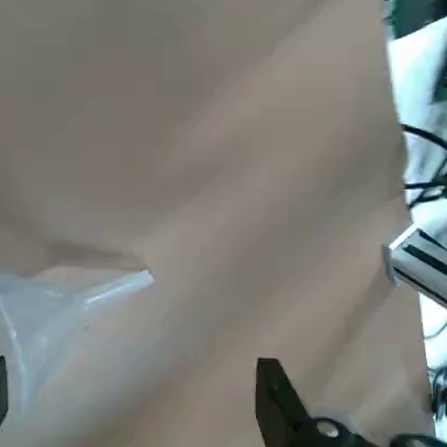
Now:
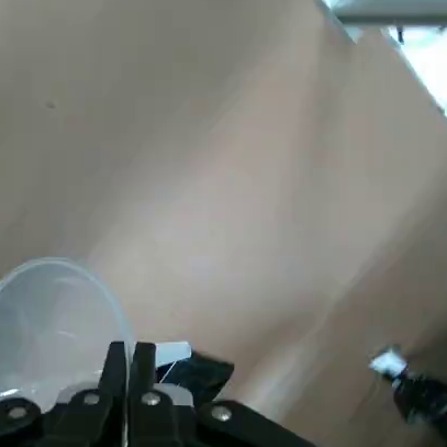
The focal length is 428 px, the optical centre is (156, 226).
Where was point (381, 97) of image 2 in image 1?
[390, 331]
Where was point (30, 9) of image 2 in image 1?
[110, 221]
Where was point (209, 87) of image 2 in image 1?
[259, 317]
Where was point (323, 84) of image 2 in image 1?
[354, 319]
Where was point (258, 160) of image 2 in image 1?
hidden
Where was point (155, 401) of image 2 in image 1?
on the gripper
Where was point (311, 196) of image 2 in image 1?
hidden
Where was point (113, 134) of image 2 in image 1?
[143, 360]
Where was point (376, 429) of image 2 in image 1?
out of view
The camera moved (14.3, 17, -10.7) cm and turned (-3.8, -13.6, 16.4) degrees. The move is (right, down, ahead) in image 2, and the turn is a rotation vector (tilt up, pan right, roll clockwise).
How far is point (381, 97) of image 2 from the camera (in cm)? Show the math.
Same point in image 1: (390, 331)
Lens distortion: small
Corrected for the turn = (390, 331) rotated by (3.8, 13.6, -16.4) degrees = (562, 220)
Disparity in x = 562 - 381 = 181 px
Pixels from centre = 562 - 156 = 406 px
Depth = (focal length * move right - pixels from centre * move ahead) / disparity = (428 * 14.3 - 406 * (-10.7)) / 181 = (6120.4 - (-4344.2)) / 181 = 10464.6 / 181 = 57.8 cm
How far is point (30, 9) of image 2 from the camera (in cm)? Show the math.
Same point in image 1: (110, 221)
Lens distortion: small
Corrected for the turn = (110, 221) rotated by (3.8, 13.6, -16.4) degrees = (207, 191)
Disparity in y = 191 - 9 = 182 px
Pixels from centre = 191 - 226 = -35 px
Depth = (focal length * move down - pixels from centre * move ahead) / disparity = (428 * 17 - (-35) * (-10.7)) / 182 = (7276 - 374.5) / 182 = 6901.5 / 182 = 37.9 cm
